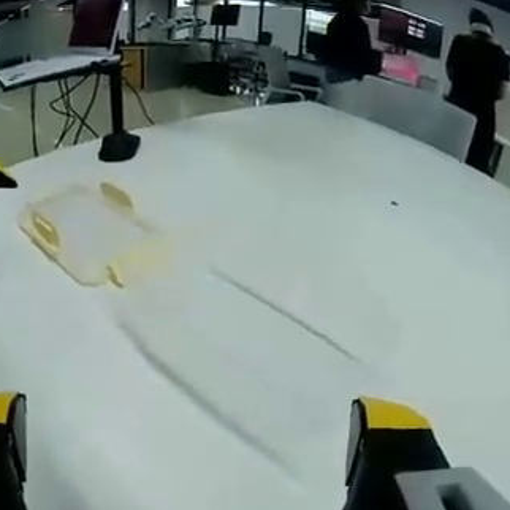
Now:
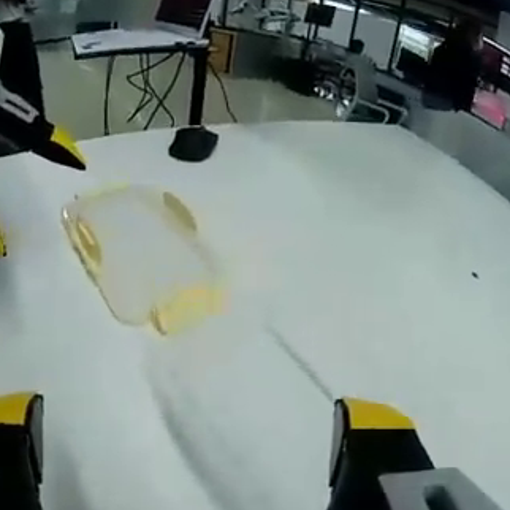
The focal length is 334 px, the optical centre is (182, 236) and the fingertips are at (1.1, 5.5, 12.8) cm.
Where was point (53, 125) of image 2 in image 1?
out of view
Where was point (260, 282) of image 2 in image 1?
[198, 237]
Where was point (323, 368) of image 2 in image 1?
[278, 296]
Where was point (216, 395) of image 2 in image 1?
[179, 325]
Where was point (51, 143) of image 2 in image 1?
out of view
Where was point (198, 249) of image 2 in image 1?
[139, 222]
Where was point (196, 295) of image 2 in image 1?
[144, 254]
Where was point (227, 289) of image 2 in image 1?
[171, 247]
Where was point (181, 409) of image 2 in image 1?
[151, 340]
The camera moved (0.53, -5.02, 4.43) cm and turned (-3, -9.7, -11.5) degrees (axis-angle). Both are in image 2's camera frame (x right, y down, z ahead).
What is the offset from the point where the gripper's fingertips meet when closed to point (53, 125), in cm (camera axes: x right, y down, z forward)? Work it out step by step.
Same point in image 1: out of view, so can't triangulate
Estimated depth ~ 27.7 cm
Right of the camera ~ -11.9 cm
Down from the camera ~ -10.1 cm
From the fingertips = (right, down, depth) - fingertips = (-11.9, -10.1, 27.7) - (1.1, 5.5, 12.8) = (-13.0, -15.6, 14.9) cm
If I closed now, would that point be between the fingertips? no
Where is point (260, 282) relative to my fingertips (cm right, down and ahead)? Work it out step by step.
Same point in image 1: (198, 237)
Lens distortion: small
With the camera's turn undone = (198, 237) rotated by (3, 9.7, 11.5) degrees = (257, 228)
Disparity in y = 228 - 282 = -54 px
Pixels from centre = 228 - 236 = -8 px
Depth = (focal length * move down - pixels from centre * move ahead) / disparity = (334 * (-5.02) - (-8) * 4.43) / (-54) = (-1676.68 - (-35.44)) / (-54) = -1641.24 / (-54) = 30.4 cm
Right of the camera ~ 7.3 cm
Down from the camera ~ 4.3 cm
From the fingertips = (right, down, depth) - fingertips = (7.3, 4.3, 30.4) - (1.1, 5.5, 12.8) = (6.2, -1.2, 17.6) cm
If I closed now, would that point be between the fingertips? no
